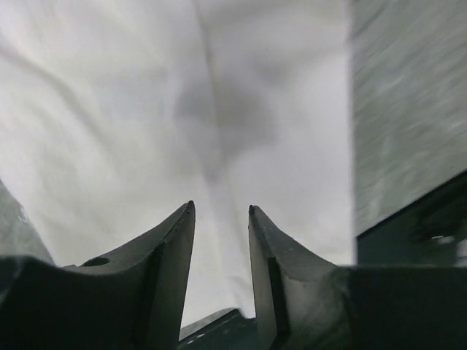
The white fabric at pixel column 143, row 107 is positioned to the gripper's left.
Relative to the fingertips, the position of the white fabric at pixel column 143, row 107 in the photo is higher.
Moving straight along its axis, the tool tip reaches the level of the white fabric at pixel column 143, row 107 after 6.5 cm.
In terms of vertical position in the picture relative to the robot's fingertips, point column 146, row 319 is further down.
